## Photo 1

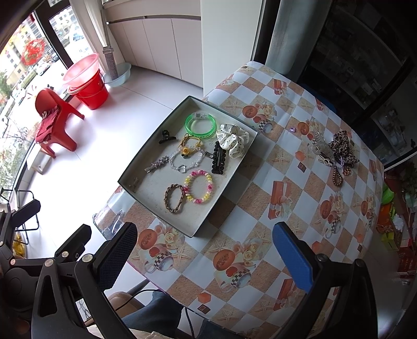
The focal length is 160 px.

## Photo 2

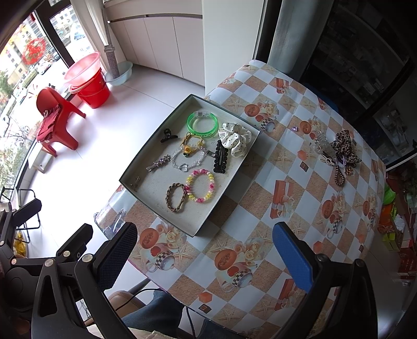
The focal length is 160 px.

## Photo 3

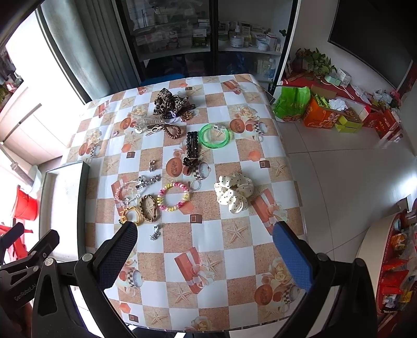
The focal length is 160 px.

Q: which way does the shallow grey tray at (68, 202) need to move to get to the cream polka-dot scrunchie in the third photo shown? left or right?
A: Right
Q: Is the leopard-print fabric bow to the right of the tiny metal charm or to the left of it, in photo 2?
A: Right
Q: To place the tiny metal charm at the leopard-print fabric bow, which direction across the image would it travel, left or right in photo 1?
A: Right
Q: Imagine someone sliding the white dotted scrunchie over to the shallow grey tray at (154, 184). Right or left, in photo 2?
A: Left
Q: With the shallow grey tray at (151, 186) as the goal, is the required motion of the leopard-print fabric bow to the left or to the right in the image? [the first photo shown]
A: Left
